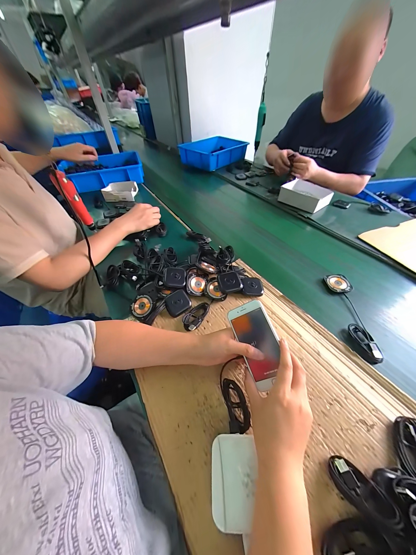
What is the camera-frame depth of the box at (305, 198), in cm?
78.3
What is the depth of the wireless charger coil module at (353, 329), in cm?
43.2
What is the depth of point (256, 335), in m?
0.30
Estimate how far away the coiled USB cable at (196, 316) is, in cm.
42.4
